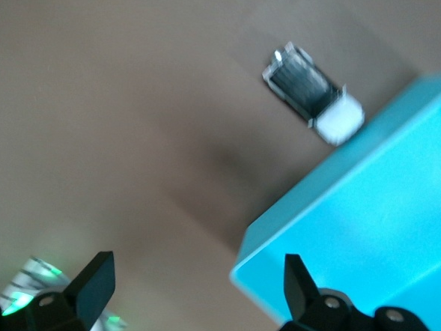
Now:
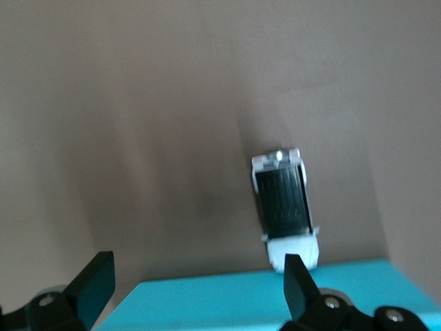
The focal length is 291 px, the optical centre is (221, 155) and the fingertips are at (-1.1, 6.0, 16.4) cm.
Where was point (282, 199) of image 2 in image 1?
[300, 83]
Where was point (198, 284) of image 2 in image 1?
[287, 195]
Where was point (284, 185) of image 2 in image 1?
[295, 71]
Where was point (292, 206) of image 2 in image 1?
[312, 83]
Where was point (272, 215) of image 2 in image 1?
[301, 100]
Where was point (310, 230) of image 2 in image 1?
[338, 91]
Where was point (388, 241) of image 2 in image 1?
[411, 58]
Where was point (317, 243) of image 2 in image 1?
[353, 99]
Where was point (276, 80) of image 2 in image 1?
[240, 7]
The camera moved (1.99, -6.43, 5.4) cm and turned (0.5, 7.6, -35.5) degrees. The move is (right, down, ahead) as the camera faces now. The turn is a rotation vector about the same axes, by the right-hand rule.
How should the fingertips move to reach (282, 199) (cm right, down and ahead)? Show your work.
In image 1: (300, 83)
Lens distortion: small
Without the rotation = (300, 83) rotated by (-0.5, -7.6, 35.5) degrees = (287, 134)
Parallax in y = 134 - 199 = -65 px
Pixels from centre = 134 - 155 = -21 px
Depth = (focal length * move down - pixels from centre * move ahead) / parallax = (291 * (-6.43) - (-21) * 5.4) / (-65) = (-1871.13 - (-113.4)) / (-65) = -1757.73 / (-65) = 27.0 cm
Right of the camera = (x - centre x) * depth / focal length = (282 - 221) * 27.0 / 291 = 5.7 cm
Down from the camera = (y - centre y) * depth / focal length = (199 - 155) * 27.0 / 291 = 4.1 cm
Offset = (right, down, depth) - fingertips = (5.7, 4.1, 27.0) - (-1.1, 6.0, 16.4) = (6.8, -1.9, 10.6) cm
Between the fingers? no
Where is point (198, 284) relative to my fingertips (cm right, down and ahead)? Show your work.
In image 1: (287, 195)
Lens distortion: small
Without the rotation = (287, 195) rotated by (-0.5, -7.6, 35.5) degrees = (214, 216)
Parallax in y = 216 - 284 = -68 px
Pixels from centre = 216 - 155 = 61 px
Depth = (focal length * move down - pixels from centre * move ahead) / parallax = (291 * (-6.43) - 61 * 5.4) / (-68) = (-1871.13 - 329.4) / (-68) = -2200.53 / (-68) = 32.4 cm
Right of the camera = (x - centre x) * depth / focal length = (198 - 221) * 32.4 / 291 = -2.6 cm
Down from the camera = (y - centre y) * depth / focal length = (284 - 155) * 32.4 / 291 = 14.4 cm
Offset = (right, down, depth) - fingertips = (-2.6, 14.4, 32.4) - (-1.1, 6.0, 16.4) = (-1.5, 8.4, 16.0) cm
Between the fingers? no
